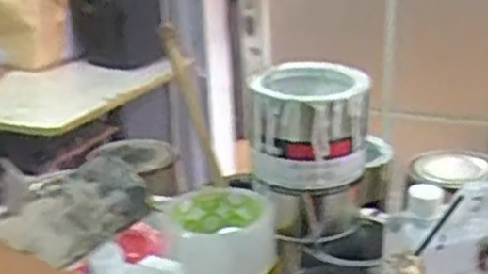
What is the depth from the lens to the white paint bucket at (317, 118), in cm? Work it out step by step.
Opposite edges: (309, 61), (309, 191)
Actual span parallel to the image plane ≈ 11.7 cm
Span in pixels = 191 − 61 = 130 px
Focal length ≈ 680 px
Depth = focal length × actual span / span in pixels = 680 × 11.7 / 130 = 61.2 cm
